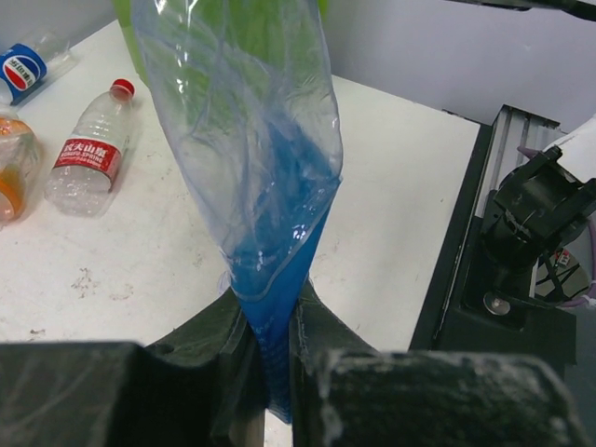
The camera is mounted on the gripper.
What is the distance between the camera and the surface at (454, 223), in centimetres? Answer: Maybe 53.4 centimetres.
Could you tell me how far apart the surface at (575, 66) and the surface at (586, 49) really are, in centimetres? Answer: Somewhere around 2.6 centimetres.
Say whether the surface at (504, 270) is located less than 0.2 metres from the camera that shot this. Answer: nope
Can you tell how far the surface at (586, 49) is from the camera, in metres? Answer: Estimated at 0.575 metres.
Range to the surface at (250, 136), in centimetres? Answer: The camera is 10.2 centimetres from the surface at (250, 136).
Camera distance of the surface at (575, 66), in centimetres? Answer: About 59.6 centimetres.
